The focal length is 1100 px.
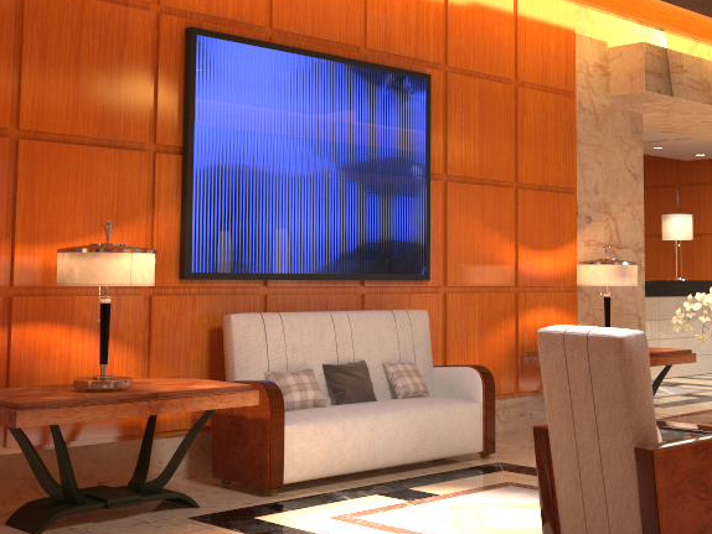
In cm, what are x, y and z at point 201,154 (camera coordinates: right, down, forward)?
(-89, -65, 638)

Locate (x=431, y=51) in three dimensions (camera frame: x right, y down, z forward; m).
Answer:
(0.53, -1.54, 7.74)

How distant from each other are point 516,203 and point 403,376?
211 centimetres

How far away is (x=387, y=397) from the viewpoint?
6958 mm

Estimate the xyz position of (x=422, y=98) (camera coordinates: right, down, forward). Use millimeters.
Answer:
(463, -1179, 7610)

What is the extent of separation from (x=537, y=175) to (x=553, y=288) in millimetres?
916

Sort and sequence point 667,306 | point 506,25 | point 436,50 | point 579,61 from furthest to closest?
point 667,306
point 579,61
point 506,25
point 436,50

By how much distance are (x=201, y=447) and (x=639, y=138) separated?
201 inches

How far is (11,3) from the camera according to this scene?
5.66 meters

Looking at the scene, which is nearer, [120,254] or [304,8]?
[120,254]

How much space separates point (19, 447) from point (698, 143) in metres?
10.6

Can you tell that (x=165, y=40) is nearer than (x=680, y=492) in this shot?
No

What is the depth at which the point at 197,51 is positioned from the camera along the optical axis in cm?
636

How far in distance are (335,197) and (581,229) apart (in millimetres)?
2786

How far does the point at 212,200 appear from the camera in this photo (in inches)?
253

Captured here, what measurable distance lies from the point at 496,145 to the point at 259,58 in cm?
230

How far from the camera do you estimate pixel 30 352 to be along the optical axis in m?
5.76

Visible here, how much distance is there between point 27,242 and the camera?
574cm

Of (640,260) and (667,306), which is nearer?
(640,260)

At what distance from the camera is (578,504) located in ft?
13.4

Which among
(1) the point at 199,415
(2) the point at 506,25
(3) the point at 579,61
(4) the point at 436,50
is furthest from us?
(3) the point at 579,61

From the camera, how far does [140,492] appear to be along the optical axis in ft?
18.1

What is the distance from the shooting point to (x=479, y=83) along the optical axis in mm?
8092
